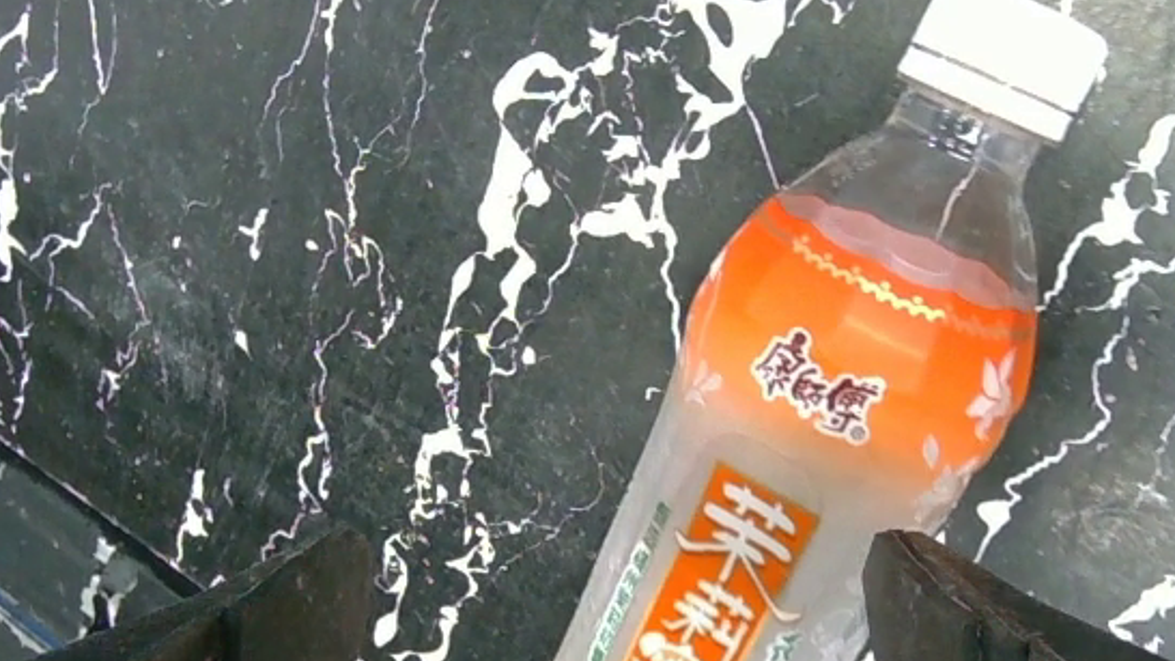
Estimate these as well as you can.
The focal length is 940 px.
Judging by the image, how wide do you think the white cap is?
0.7 inches
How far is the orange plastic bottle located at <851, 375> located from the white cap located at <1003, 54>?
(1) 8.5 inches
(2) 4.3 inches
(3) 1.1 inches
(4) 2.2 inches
4
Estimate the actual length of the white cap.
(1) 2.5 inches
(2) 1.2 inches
2
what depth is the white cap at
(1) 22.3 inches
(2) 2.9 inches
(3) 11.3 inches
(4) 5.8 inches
4
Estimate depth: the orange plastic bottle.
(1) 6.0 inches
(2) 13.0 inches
1
